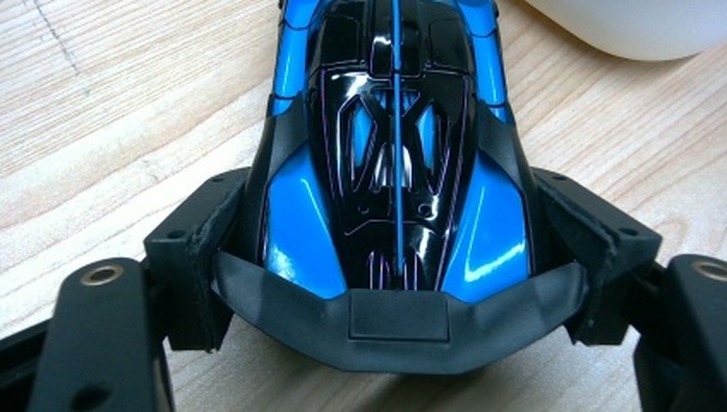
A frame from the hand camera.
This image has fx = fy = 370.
Input: In three-dimensional space, how far apart are the glossy toy car located at x=390, y=162 and the spot at pixel x=228, y=24?
a) 10 cm
b) 99 cm
c) 46 cm
d) 22 cm
Output: a
Input: camera to the glossy toy car located at x=390, y=162 distance pls
a) 4 cm
b) 8 cm
c) 15 cm
Output: b
Input: Estimate how far from the lens the spot at pixel x=52, y=43 is.
a) 25 cm
b) 14 cm
Output: b
Input: Quick one: depth of the spot at pixel x=276, y=352?
a) 15 cm
b) 9 cm
Output: b
Input: What's the camera's distance to the spot at pixel x=218, y=363?
a) 5 cm
b) 9 cm
Output: b
